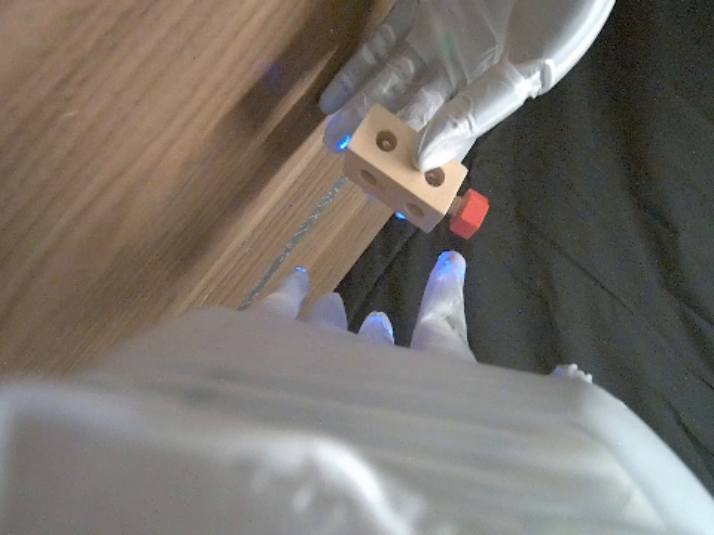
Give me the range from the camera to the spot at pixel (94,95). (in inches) Close to 6.1 inches.
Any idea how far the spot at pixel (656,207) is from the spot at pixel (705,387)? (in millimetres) roughly 317 millimetres
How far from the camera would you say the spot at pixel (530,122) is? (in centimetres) 63.7 centimetres.
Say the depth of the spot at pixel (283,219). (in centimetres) Roughly 32.9 centimetres.
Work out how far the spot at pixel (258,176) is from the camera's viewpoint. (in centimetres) The spot at pixel (258,176) sits about 26.3 centimetres away.
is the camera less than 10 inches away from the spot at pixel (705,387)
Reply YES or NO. NO
